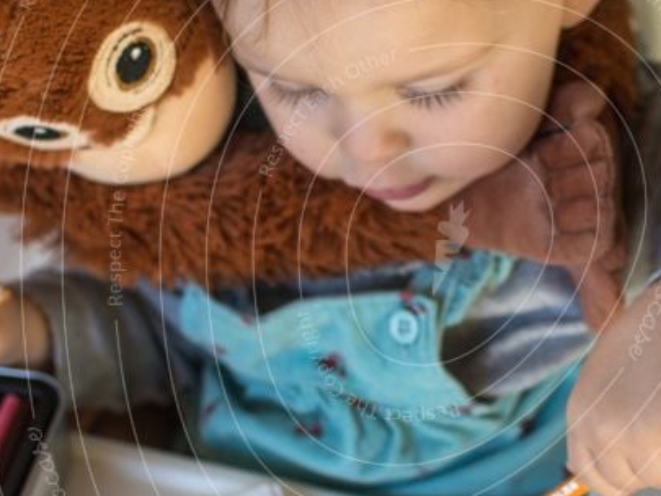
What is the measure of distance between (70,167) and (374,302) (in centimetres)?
12

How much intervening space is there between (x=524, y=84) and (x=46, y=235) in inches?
7.4

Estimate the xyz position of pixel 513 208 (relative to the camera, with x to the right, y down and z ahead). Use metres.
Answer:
(0.06, -0.01, 0.42)

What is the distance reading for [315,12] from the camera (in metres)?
0.37

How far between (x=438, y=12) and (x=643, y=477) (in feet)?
0.52

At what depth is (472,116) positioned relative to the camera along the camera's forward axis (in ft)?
1.30

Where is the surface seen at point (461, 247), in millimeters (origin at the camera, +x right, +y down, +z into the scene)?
(46, 0, 436)

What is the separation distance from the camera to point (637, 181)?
422 mm

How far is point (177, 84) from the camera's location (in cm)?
40

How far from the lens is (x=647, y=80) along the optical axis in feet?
1.41

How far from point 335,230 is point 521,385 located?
0.29 feet

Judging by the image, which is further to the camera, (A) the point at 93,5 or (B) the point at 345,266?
(B) the point at 345,266

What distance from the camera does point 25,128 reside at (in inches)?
16.0

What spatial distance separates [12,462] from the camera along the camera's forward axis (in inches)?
16.7

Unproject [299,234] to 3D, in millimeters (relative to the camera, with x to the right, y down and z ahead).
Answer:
(-11, -5, 451)

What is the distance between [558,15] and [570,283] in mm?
93

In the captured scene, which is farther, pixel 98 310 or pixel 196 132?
pixel 98 310

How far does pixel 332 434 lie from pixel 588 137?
15 centimetres

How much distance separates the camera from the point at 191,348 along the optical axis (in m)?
0.51

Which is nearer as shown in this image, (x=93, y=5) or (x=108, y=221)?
(x=93, y=5)

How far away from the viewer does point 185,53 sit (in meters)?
0.40
